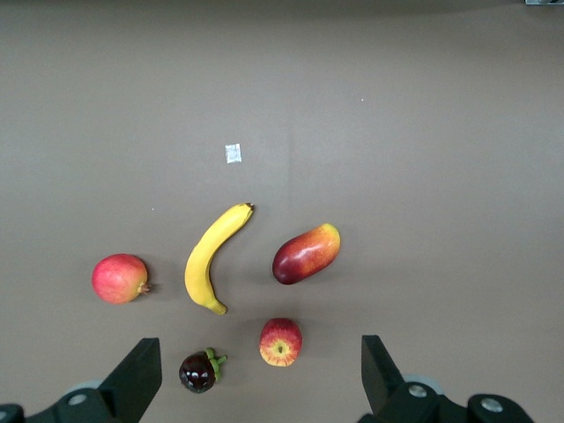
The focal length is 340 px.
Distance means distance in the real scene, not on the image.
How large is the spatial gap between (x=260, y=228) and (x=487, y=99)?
1.414ft

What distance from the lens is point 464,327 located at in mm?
576

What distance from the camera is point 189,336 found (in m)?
0.580

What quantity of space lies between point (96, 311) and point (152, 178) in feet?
0.813

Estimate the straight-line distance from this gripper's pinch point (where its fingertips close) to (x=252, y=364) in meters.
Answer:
0.463

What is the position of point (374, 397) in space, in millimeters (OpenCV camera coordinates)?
(34, 68, 126)

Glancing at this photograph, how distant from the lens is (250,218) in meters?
0.569

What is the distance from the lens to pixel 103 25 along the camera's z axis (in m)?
0.552

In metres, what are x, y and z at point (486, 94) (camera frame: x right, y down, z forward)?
(0.331, -0.198, 0.556)

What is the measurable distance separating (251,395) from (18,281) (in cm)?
44.2

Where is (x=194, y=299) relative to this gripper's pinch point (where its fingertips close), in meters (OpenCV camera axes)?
(-0.136, 0.073, 0.385)

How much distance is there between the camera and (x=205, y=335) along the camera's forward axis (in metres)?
0.580

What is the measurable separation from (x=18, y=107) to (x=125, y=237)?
0.275m

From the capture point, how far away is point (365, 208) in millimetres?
567

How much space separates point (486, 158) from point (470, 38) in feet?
0.645

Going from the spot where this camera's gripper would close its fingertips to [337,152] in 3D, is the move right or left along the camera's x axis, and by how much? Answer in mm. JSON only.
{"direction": "right", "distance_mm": 98}

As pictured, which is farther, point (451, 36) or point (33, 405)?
point (33, 405)

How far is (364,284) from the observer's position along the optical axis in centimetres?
57.4

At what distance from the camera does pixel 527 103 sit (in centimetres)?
55.6

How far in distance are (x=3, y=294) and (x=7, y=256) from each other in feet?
0.220

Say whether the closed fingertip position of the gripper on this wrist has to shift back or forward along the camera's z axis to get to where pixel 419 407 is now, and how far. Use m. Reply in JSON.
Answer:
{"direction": "back", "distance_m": 0.067}

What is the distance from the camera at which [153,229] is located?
570mm

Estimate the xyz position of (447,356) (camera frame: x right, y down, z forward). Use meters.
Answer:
(0.277, 0.241, 0.579)
